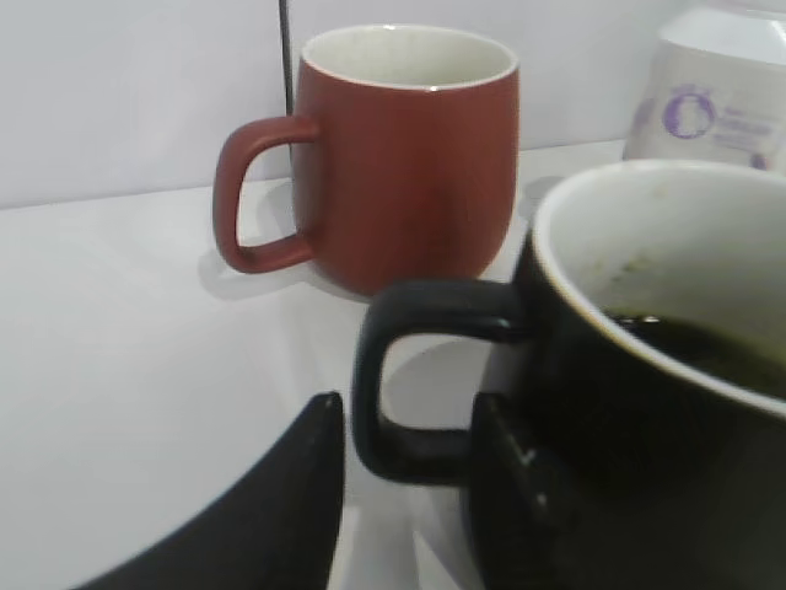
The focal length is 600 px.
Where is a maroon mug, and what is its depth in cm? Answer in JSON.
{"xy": [394, 153], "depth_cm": 19.6}
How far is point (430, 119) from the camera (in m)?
0.191
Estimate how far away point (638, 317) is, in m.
0.163
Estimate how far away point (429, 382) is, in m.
0.198
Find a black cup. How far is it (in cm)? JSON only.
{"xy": [639, 406], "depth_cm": 9.0}
